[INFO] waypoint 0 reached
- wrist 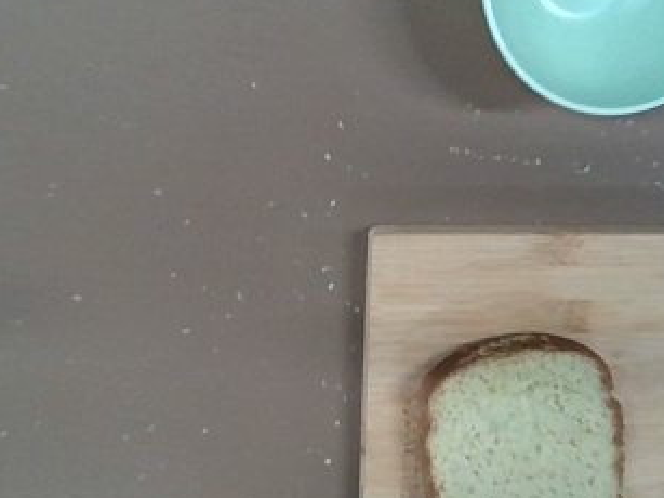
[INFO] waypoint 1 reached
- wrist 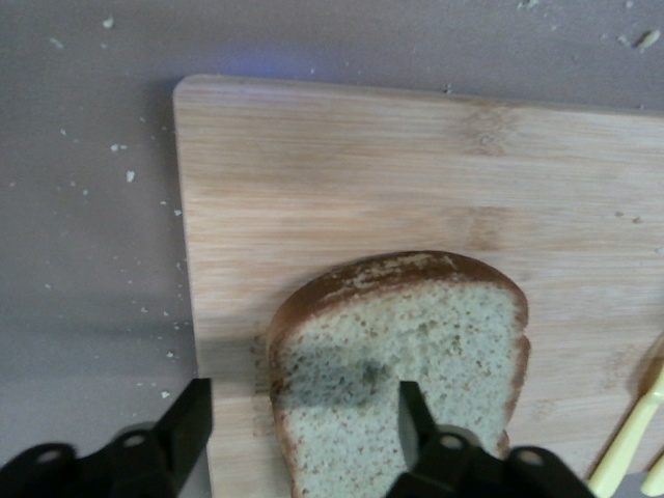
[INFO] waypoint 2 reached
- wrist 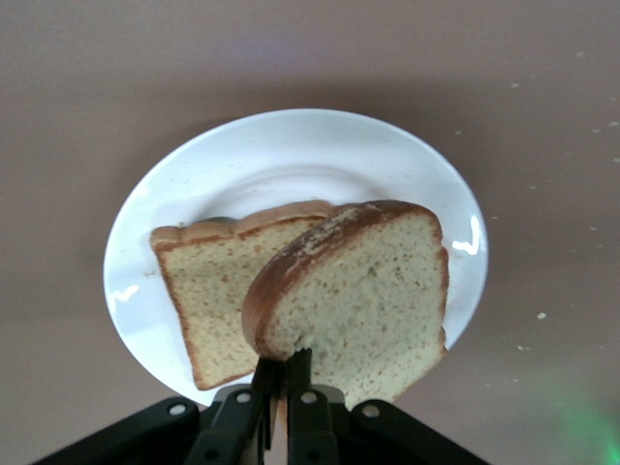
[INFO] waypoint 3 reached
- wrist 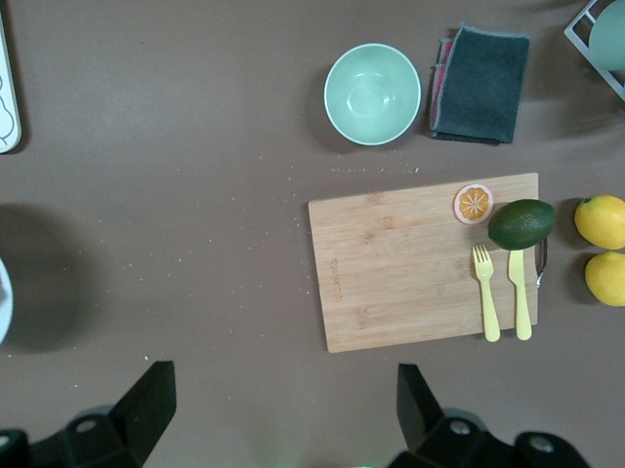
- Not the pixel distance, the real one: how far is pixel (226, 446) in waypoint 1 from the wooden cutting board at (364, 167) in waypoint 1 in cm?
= 14.5
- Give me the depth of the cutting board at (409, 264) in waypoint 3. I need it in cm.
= 55.4
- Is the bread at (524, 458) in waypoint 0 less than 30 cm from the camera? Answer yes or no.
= No
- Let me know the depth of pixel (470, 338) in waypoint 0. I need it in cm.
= 43.8
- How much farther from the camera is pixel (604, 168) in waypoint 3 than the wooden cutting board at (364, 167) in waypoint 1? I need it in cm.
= 41.1
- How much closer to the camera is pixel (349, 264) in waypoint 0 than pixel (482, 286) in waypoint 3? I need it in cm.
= 12.4
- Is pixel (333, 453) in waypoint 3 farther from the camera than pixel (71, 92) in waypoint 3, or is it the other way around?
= pixel (333, 453) in waypoint 3
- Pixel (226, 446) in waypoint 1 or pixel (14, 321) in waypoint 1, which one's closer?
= pixel (14, 321) in waypoint 1
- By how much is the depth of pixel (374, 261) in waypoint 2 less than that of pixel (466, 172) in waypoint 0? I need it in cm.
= 26.2
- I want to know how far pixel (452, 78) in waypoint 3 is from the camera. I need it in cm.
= 49.8
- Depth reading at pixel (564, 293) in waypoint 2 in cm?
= 29.3
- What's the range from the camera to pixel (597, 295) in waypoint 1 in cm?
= 18.1
